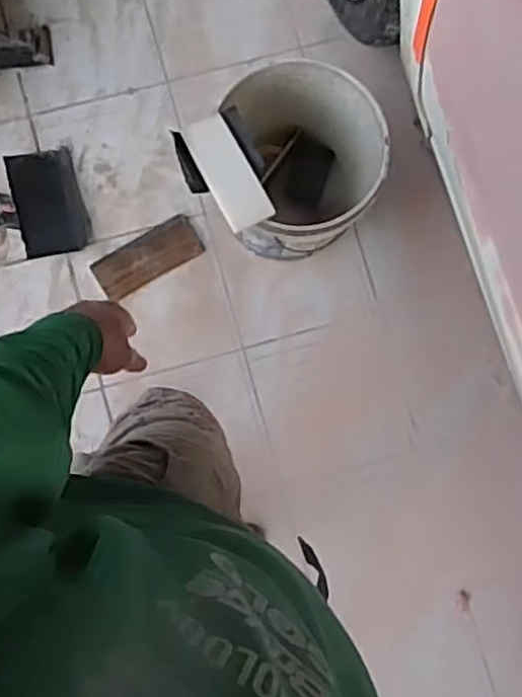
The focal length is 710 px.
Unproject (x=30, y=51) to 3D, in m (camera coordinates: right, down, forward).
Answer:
(-0.512, -0.661, 1.589)

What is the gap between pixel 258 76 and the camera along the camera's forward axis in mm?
1279

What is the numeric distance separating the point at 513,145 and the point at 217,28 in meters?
0.891

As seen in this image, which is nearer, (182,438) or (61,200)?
(182,438)

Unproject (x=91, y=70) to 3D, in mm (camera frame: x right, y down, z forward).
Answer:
(-383, -628, 1615)

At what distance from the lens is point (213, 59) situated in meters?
1.625

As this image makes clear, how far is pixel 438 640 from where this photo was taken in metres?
1.506

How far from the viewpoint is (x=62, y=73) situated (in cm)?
160.7

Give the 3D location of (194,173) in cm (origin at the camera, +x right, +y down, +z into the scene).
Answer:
(-11.4, -29.7, 121.2)

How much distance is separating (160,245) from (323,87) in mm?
493

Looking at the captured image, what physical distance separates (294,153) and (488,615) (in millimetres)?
1053

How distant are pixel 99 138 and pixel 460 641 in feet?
4.414

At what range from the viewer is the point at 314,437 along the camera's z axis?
1558 mm

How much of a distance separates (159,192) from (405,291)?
58.2 cm

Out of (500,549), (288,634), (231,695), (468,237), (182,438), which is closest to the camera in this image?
(231,695)

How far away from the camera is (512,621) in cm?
148.5

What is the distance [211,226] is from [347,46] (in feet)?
1.640

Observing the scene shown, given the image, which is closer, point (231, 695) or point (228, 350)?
point (231, 695)

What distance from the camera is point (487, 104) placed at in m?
1.038

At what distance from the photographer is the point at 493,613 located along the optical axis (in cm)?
149.2

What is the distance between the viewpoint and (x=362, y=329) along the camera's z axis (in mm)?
1555

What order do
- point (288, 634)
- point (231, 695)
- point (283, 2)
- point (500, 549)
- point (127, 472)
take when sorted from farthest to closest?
point (283, 2) → point (500, 549) → point (127, 472) → point (288, 634) → point (231, 695)

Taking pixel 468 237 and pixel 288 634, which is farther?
pixel 468 237
